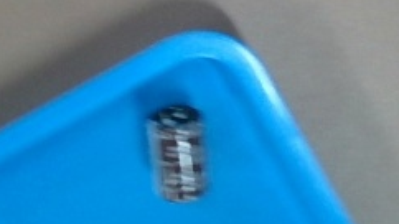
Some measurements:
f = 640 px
Operator: Would a ruler show the capacitor at (178, 152) as wider than 0.04 m?
Robot: No
Operator: please estimate depth for the capacitor at (178, 152)
(Unit: m)
Robot: 0.341 m
Operator: Longest visible extent of the capacitor at (178, 152), in m?
Robot: 0.052 m
